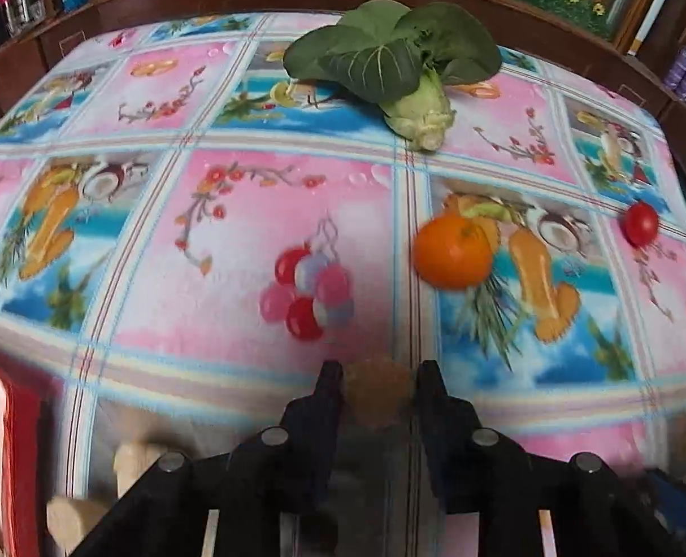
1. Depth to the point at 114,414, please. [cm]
11.1 cm
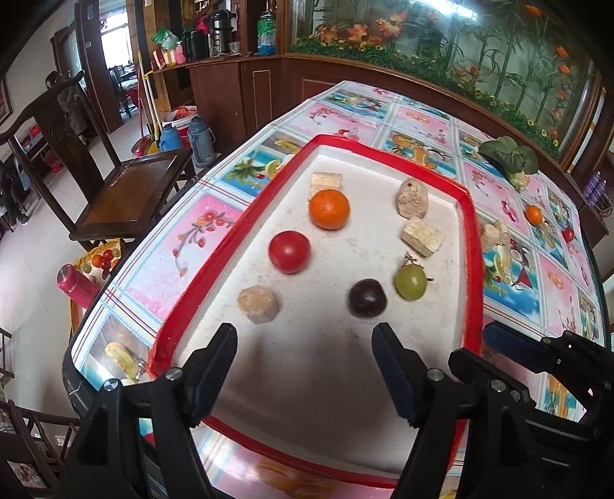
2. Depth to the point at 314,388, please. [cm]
13.6 cm
